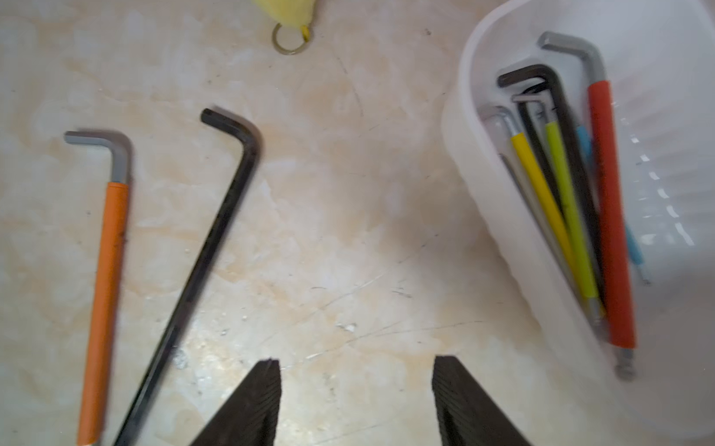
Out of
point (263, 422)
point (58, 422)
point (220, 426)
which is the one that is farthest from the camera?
point (58, 422)

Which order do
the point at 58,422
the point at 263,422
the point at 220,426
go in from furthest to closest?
the point at 58,422, the point at 263,422, the point at 220,426

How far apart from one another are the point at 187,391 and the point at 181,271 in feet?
0.249

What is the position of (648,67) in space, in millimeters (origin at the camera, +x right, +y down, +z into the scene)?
(203, -101, 206)

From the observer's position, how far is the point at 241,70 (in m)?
0.216

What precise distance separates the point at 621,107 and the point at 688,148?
0.164 ft

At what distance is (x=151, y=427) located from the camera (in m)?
0.195

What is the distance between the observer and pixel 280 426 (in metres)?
0.202

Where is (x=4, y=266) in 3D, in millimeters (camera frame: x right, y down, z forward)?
(-240, 27, 192)

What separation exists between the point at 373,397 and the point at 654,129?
279mm

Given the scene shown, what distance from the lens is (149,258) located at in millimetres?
201

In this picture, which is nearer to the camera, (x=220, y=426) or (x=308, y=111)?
(x=220, y=426)

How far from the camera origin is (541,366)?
223 mm

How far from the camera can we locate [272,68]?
0.218m

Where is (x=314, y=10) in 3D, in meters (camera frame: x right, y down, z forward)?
(-0.034, -0.155, 0.225)

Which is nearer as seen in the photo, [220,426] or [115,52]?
[220,426]

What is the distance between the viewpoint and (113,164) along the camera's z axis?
0.198m

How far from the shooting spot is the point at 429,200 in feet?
0.733

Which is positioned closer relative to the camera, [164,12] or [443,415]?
[443,415]

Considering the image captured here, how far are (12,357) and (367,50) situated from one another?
0.319 m

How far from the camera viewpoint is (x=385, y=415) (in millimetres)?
210

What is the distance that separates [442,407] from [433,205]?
15.2 centimetres

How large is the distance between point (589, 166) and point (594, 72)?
0.069 meters
